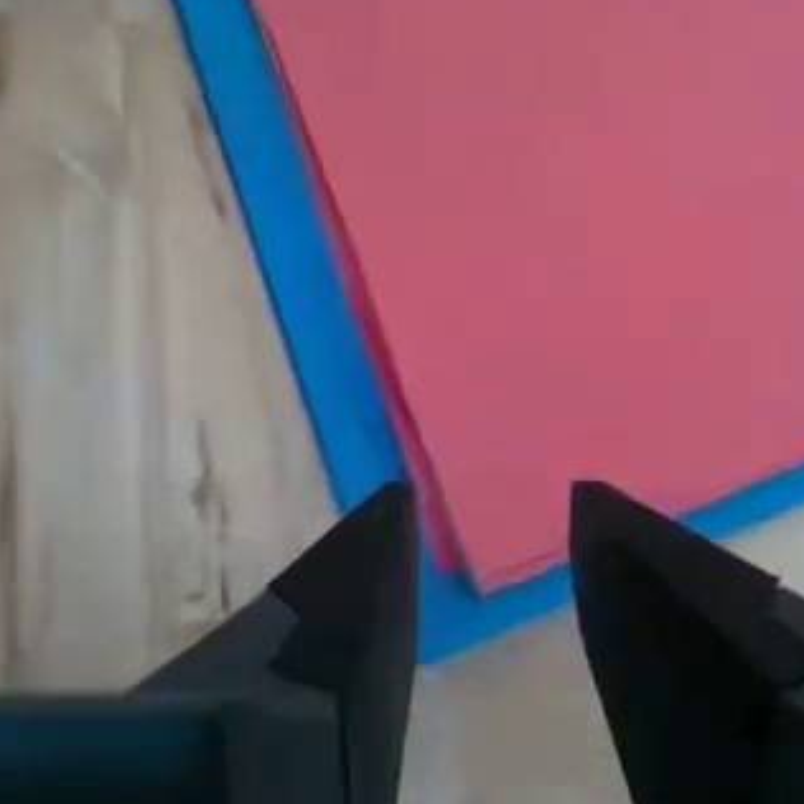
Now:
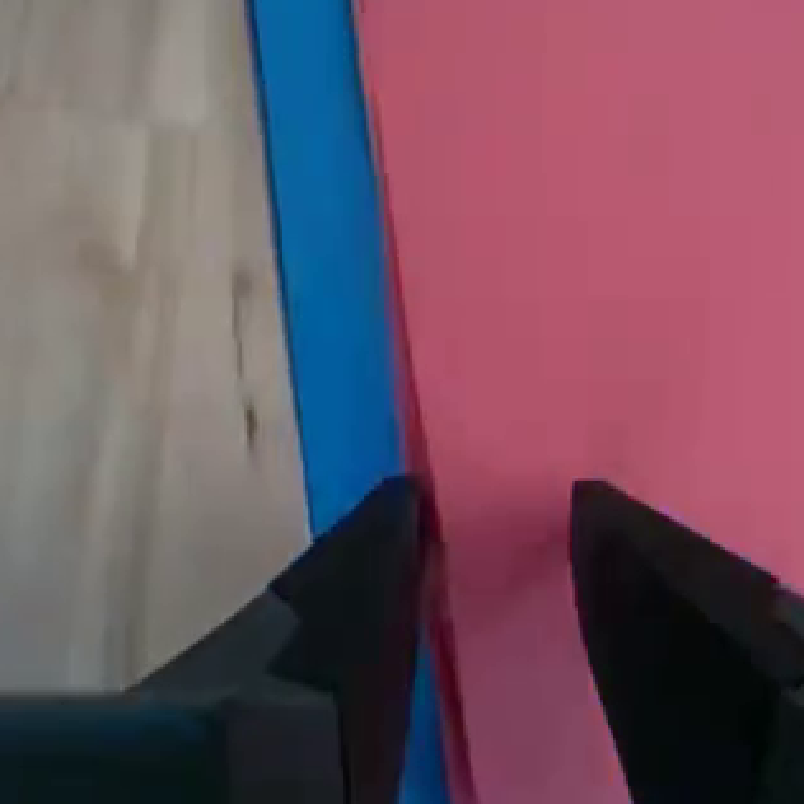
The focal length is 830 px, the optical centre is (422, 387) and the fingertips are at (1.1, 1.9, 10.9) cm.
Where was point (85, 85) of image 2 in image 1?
out of view
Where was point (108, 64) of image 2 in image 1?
out of view
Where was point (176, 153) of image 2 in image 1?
[137, 43]
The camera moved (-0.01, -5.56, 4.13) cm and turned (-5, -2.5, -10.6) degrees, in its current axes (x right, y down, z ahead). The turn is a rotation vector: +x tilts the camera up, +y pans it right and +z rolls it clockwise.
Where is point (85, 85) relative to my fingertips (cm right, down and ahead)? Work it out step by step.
Same point in image 1: out of view, so can't triangulate
Depth ~ 10.7 cm
Right of the camera = (x - centre x) * depth / focal length = (85 - 422) * 10.7 / 830 = -4.3 cm
Down from the camera = (y - centre y) * depth / focal length = (85 - 387) * 10.7 / 830 = -3.9 cm
Offset = (right, down, depth) - fingertips = (-4.3, -3.9, 10.7) - (1.1, 1.9, 10.9) = (-5.4, -5.8, -0.2) cm
Between the fingers? no
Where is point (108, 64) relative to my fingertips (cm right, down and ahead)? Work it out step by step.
Same point in image 1: out of view, so can't triangulate
Depth ~ 10.8 cm
Right of the camera = (x - centre x) * depth / focal length = (108 - 422) * 10.8 / 830 = -4.1 cm
Down from the camera = (y - centre y) * depth / focal length = (64 - 387) * 10.8 / 830 = -4.2 cm
Offset = (right, down, depth) - fingertips = (-4.1, -4.2, 10.8) - (1.1, 1.9, 10.9) = (-5.2, -6.1, -0.1) cm
Between the fingers? no
